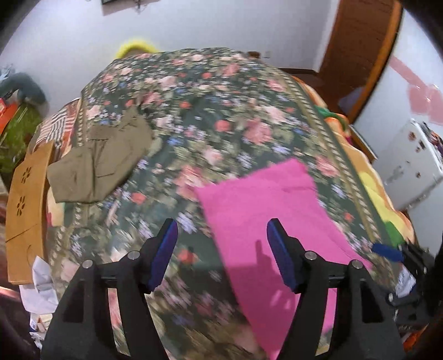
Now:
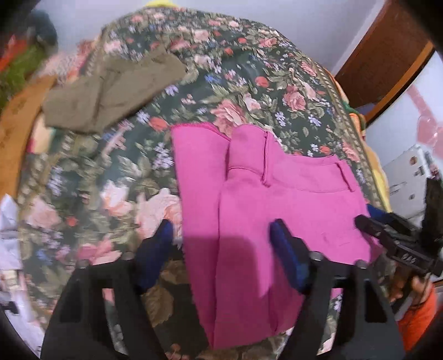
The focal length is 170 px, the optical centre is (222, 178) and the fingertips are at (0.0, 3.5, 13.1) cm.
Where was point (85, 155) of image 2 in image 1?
[94, 222]
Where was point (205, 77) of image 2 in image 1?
[168, 142]
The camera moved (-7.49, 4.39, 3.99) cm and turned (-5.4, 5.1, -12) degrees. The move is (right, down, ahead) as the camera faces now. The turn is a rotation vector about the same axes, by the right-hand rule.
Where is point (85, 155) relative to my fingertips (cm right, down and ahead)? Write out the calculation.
Match in image 1: (94, 222)
Lens distortion: too large to triangulate
Estimated depth ≈ 20.8 cm
Right of the camera ≈ -22.1 cm
Down from the camera ≈ -3.7 cm
Offset = (right, down, depth) − fingertips = (-22.1, -3.7, 20.8) − (0.0, 3.5, 13.1) = (-22.1, -7.2, 7.7) cm
Between the fingers? no
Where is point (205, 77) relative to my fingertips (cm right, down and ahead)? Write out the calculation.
Match in image 1: (168, 142)
Lens distortion: noticeable, but triangulation still works here
With the camera's turn undone = (168, 142) rotated by (5.4, -5.1, 12) degrees = (160, 111)
Disparity in x = 160 − 205 = -45 px
Pixels from centre = 160 − 222 = -62 px
Depth = (focal length × move right − pixels from centre × move ahead) ÷ disparity = (170 × (-7.49) − (-62) × 3.99) ÷ (-45) = (-1273.3 − (-247.38)) ÷ (-45) = -1025.92 ÷ (-45) = 22.8 cm
Right of the camera ≈ -2.6 cm
Down from the camera ≈ -15.4 cm
Offset = (right, down, depth) − fingertips = (-2.6, -15.4, 22.8) − (0.0, 3.5, 13.1) = (-2.6, -18.9, 9.7) cm
Between the fingers? no
